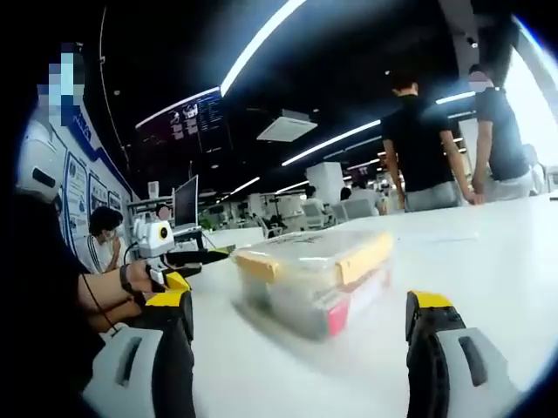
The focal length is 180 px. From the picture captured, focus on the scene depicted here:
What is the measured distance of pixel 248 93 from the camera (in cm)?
239.2

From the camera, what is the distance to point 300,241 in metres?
0.278

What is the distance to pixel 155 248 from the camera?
0.266m

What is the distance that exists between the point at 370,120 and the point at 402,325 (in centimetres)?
442.2

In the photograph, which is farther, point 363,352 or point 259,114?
point 259,114

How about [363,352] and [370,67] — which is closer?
[363,352]

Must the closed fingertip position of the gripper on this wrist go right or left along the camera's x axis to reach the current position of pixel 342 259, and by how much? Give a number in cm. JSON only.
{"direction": "right", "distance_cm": 2.8}

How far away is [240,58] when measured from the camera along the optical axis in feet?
4.506

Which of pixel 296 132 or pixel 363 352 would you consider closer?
pixel 363 352

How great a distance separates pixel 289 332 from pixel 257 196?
17.262 ft

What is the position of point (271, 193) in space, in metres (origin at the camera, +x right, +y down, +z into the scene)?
(-0.767, -0.523, 5.327)

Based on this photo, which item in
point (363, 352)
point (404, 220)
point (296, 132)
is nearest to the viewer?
point (363, 352)

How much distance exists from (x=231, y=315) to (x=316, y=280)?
0.579 ft

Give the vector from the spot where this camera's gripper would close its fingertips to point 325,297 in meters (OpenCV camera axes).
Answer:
(0.016, 0.028, 0.038)

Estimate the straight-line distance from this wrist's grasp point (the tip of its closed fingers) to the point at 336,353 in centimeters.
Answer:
8.6

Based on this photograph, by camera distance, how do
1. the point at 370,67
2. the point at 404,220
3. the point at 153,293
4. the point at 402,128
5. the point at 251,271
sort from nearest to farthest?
the point at 251,271 → the point at 153,293 → the point at 404,220 → the point at 402,128 → the point at 370,67

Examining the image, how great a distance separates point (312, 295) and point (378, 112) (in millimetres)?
4215

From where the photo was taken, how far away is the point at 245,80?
6.854ft

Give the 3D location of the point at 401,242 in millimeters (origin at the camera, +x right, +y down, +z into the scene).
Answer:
(287, 86, 451)

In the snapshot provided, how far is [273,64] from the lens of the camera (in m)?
1.882

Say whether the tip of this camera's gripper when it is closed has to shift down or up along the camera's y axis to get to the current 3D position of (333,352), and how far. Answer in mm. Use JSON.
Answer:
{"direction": "down", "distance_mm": 82}

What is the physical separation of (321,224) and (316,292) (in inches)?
133.33

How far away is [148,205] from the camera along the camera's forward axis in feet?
11.625

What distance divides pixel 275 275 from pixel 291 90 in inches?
121.44

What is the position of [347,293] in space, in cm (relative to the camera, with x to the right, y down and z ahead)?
(5.2, 8.6, 17.5)

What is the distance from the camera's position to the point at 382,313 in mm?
185

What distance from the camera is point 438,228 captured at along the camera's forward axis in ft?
1.541
